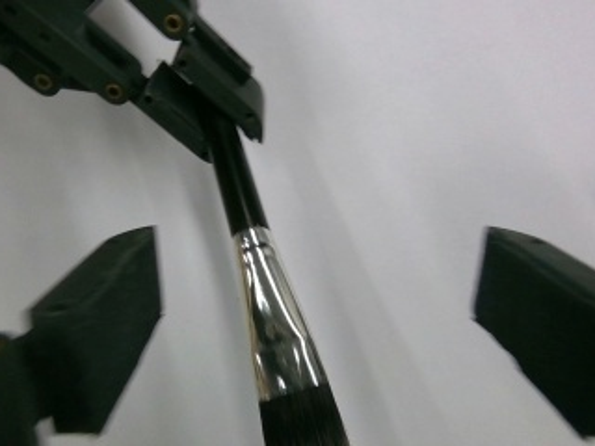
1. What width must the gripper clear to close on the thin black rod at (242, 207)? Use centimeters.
1.1 cm
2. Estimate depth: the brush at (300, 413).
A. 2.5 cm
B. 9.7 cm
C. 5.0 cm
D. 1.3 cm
B
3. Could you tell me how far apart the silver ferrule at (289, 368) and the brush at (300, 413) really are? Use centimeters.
1.0 cm
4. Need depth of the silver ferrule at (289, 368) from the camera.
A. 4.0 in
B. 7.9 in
A
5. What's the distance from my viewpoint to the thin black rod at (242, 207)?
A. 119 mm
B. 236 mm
A
